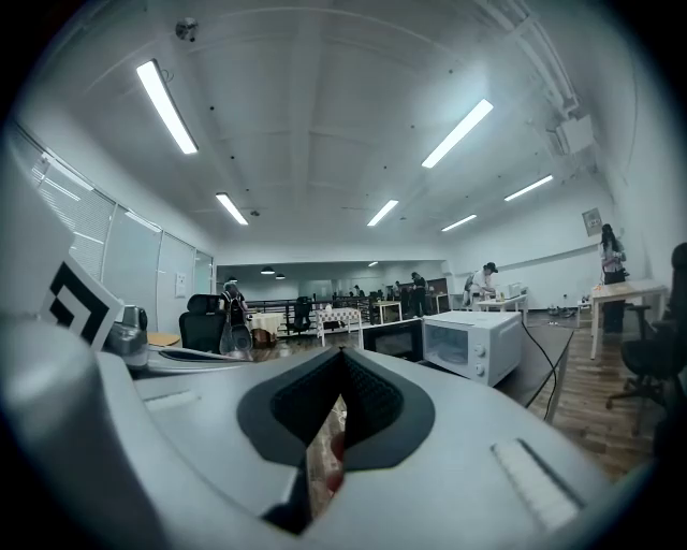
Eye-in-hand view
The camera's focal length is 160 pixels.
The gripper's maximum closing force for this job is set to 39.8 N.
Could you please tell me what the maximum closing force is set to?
39.8 N.
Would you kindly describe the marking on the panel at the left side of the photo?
It has a bold black-and-white geometric pattern with angular shapes, like a printed marker.
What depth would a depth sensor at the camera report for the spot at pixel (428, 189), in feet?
11.6
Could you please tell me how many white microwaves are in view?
Just one.
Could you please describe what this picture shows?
A wide fisheye view from a gripper shows a large, bright room with tables, office chairs, a white microwave and several people in the background.
